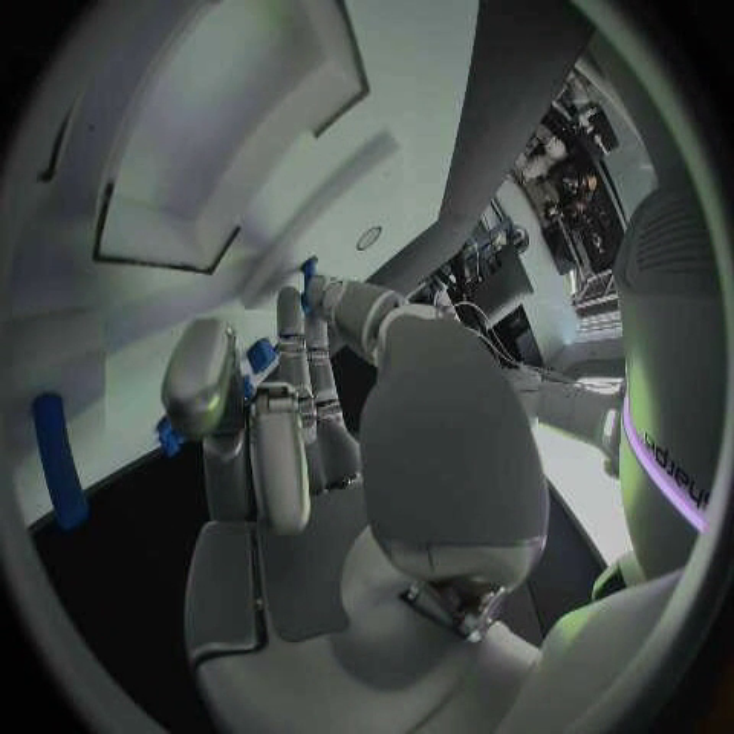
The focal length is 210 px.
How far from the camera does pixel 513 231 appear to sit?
1.12m

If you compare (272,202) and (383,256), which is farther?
(383,256)

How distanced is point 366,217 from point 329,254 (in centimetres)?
3.1

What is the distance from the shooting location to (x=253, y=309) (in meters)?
0.12

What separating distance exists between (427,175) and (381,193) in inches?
1.72

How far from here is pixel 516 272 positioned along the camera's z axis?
1.19m

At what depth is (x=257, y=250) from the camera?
0.09 m

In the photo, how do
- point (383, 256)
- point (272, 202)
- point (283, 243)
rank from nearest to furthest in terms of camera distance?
point (272, 202) < point (283, 243) < point (383, 256)

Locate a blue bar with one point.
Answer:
(60,479)

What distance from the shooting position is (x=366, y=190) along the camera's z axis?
3.79 inches

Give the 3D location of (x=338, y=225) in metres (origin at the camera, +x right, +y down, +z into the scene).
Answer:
(-0.013, -0.064, 0.106)

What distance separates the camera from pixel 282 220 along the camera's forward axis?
81mm

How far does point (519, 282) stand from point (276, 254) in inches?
65.79

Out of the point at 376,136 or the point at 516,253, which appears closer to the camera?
the point at 376,136

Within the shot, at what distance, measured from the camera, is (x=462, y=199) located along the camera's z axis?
0.21 m

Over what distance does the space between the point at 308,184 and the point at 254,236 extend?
0.03 metres

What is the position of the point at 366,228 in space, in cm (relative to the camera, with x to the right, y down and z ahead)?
(0.4, -7.6, 12.9)

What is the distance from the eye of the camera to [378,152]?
0.08m
